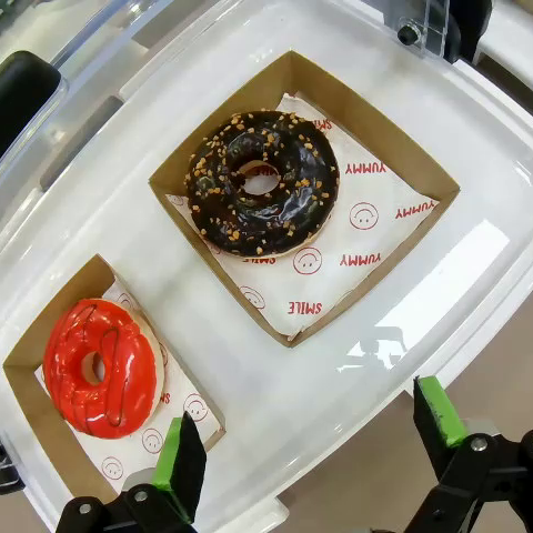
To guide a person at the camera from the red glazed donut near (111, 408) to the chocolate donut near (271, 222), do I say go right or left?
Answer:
right
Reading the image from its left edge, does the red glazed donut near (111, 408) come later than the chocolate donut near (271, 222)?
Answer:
no
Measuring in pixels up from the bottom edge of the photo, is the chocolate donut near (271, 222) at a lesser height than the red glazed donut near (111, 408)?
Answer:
no
